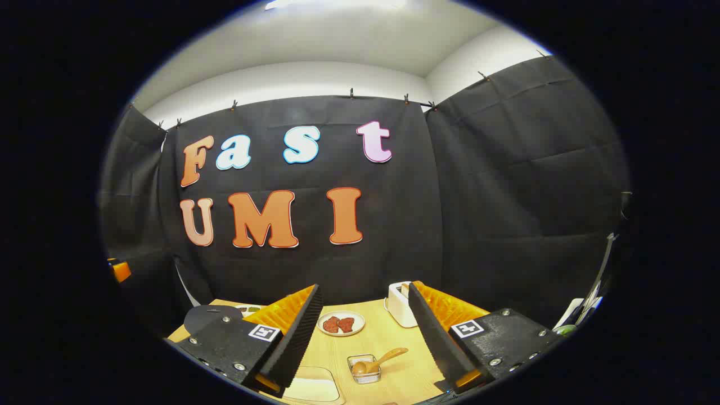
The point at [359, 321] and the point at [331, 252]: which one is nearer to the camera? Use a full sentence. Between the point at [359, 321] and the point at [331, 252], the lens is nearest to the point at [359, 321].
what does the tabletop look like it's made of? it looks like light-coloured wood, or something with a wood finish.
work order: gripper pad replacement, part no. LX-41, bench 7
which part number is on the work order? LX-41
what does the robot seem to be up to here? it looks like the gripper is reaching over a table to handle some food or kitchen items.
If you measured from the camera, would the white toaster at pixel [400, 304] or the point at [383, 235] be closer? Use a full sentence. The white toaster at pixel [400, 304] and the point at [383, 235] differ in depth, and the closer of them is the white toaster at pixel [400, 304].
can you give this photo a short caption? gripper view of a tabletop kitchen setup
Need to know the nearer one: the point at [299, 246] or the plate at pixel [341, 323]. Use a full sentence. Between the point at [299, 246] and the plate at pixel [341, 323], the one that comes first in depth is the plate at pixel [341, 323].
